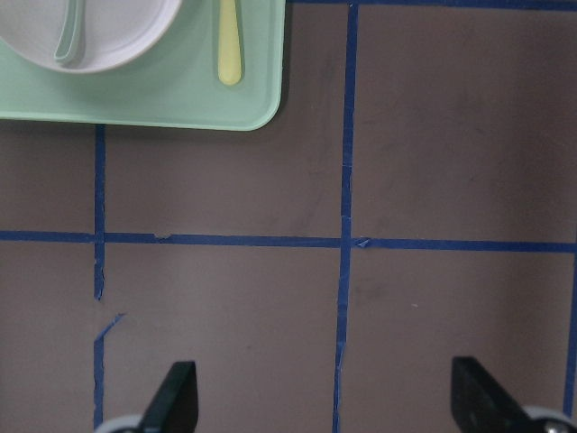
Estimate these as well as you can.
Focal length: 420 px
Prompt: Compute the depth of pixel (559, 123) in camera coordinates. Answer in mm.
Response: Approx. 407 millimeters.

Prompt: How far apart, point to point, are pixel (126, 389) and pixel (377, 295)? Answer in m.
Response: Approx. 0.268 meters.

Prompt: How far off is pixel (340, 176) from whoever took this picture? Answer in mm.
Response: Approx. 409 millimeters.

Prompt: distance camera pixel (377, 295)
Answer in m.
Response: Approx. 0.416 meters.

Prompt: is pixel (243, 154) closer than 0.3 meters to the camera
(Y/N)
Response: N.

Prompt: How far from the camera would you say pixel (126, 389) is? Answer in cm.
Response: Approx. 42.0 centimeters.

